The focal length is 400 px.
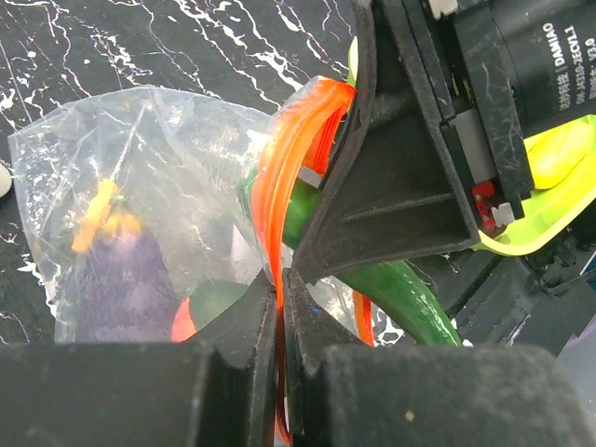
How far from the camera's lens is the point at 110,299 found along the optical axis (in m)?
0.335

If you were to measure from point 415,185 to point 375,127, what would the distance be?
2.9 centimetres

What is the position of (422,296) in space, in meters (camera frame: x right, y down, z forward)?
(0.061, 0.036, 0.198)

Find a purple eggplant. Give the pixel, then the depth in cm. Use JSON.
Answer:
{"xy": [127, 279], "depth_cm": 33.8}

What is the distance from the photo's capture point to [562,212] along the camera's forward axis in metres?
0.421

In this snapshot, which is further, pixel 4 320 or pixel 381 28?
pixel 4 320

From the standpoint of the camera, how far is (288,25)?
0.469 m

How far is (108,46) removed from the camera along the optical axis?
1.312 ft

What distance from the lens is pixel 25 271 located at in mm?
328

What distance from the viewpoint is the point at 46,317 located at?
32.4 cm

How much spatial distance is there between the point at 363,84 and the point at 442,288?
35.5 centimetres

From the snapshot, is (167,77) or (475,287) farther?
(475,287)

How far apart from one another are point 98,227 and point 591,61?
1.105ft

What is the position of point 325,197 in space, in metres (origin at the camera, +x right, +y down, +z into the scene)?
(0.011, -0.010, 0.165)

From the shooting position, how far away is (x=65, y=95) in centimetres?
37.5

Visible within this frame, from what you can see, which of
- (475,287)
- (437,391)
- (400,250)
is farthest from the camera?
(475,287)

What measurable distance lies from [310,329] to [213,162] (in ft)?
1.079

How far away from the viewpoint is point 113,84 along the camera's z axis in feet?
1.285
